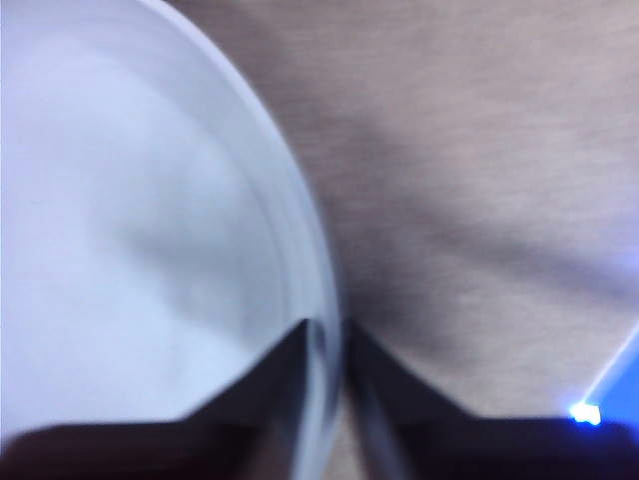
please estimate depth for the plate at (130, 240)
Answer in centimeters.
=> 16.4
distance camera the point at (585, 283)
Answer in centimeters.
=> 13.4
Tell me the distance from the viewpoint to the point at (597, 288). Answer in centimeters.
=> 13.4
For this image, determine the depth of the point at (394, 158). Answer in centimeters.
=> 14.5
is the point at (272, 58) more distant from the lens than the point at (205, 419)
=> yes
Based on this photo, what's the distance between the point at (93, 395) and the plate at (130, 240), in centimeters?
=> 6.2
